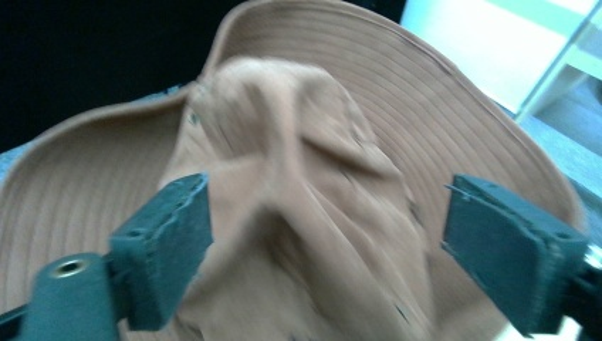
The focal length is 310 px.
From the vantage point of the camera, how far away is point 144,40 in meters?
1.16

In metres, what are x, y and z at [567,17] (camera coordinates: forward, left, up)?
(1.012, -0.879, 0.502)

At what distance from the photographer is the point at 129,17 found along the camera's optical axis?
1.08 metres

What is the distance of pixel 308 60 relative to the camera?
0.26 meters

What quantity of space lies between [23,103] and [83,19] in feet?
1.22

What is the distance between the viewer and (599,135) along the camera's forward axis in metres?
1.29

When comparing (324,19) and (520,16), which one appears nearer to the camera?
(324,19)

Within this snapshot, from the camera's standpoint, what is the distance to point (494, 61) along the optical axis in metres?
1.21

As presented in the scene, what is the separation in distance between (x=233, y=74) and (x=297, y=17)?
0.370ft

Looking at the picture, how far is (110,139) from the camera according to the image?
0.21 meters

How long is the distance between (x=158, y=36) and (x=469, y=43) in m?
1.22

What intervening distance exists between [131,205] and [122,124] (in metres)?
0.06

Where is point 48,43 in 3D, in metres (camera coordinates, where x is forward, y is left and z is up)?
(1.002, 0.822, 0.415)

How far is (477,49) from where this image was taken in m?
1.22

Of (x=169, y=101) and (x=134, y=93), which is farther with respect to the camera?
(x=134, y=93)

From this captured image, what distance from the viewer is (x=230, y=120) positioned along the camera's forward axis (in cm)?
17.1

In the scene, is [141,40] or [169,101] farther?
[141,40]
